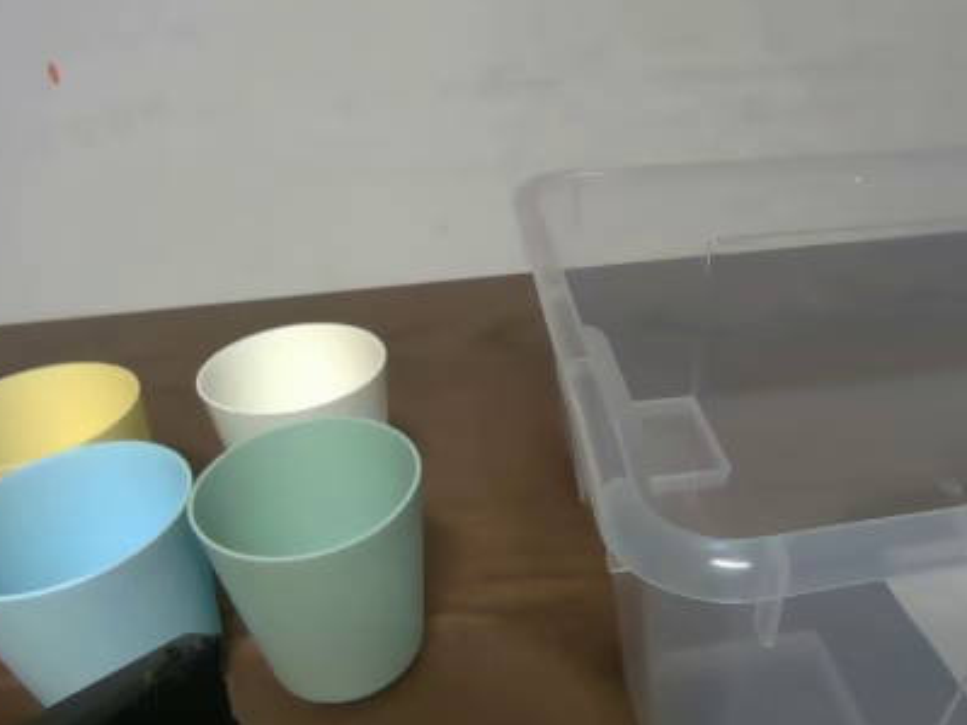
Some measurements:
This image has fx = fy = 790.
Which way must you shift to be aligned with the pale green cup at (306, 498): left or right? Left, as far as I can tell.
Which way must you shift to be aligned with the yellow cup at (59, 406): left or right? Left, as far as I can tell.
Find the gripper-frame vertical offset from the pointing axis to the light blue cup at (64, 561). It's 0.110 metres down.
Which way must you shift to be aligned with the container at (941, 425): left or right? Right, as far as I can tell.
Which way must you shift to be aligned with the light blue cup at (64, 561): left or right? Left, as far as I can tell.
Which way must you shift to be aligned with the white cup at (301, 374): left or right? Left, as far as I can tell.
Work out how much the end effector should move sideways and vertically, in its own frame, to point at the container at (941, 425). To line the gripper up with the container at (941, 425) in its own frame, it should move 0.190 metres right and 0.130 metres down.
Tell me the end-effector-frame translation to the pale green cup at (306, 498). It's 0.110 metres left, 0.101 metres down and 0.187 metres forward.
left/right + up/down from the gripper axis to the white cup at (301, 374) To line the gripper up with the white cup at (301, 374) in its own frame, it should move 0.133 metres left and 0.081 metres down.
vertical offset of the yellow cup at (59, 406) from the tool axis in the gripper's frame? The TCP, moving up or down in gripper coordinates to center on the yellow cup at (59, 406), needs to go 0.081 metres down.
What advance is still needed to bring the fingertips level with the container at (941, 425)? Close to 0.302 metres.
